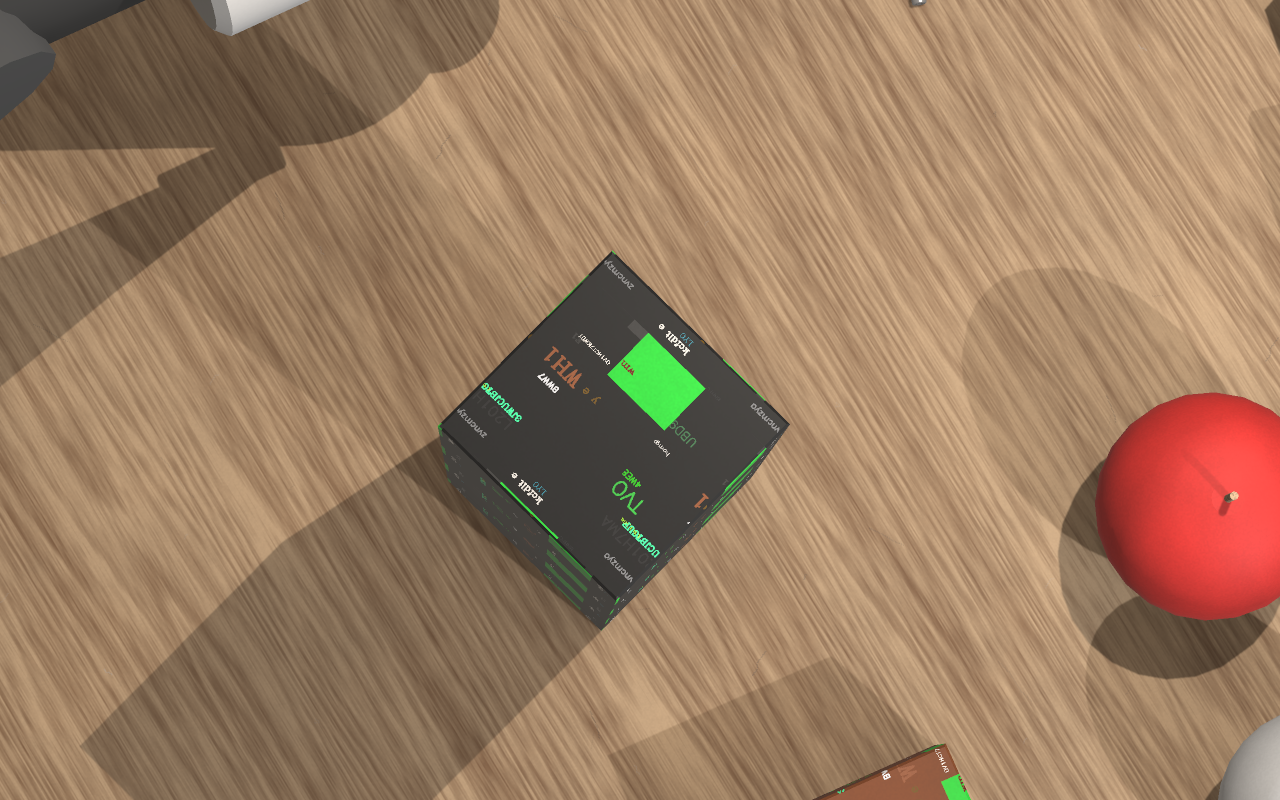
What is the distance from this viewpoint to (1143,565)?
1.23 m

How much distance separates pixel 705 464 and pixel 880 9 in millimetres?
252

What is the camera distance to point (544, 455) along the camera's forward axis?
1.09 metres

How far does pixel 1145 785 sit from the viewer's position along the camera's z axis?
4.168 ft

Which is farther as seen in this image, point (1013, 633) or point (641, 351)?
point (1013, 633)

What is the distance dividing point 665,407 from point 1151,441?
7.88 inches

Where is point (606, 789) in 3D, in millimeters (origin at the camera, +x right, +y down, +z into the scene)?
(-10, 122, 1265)

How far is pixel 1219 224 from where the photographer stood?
4.229 feet

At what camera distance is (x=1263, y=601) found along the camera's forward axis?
123.3 centimetres

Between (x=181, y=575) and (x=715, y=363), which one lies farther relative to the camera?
(x=181, y=575)

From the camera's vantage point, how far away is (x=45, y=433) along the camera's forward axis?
1.27 m

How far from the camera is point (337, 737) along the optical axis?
1.26 m

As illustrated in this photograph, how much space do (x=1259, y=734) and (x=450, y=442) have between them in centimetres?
28.8

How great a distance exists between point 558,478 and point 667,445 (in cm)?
3.1

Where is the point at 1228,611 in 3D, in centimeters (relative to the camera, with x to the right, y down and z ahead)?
(18.0, 6.5, 123.3)

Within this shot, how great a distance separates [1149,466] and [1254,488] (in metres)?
0.03

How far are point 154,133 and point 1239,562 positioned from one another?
14.41 inches

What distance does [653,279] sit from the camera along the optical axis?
4.205 ft

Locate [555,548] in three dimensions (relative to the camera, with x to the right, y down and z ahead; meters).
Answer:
(-0.023, 0.041, 1.114)

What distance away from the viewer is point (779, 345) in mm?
1281
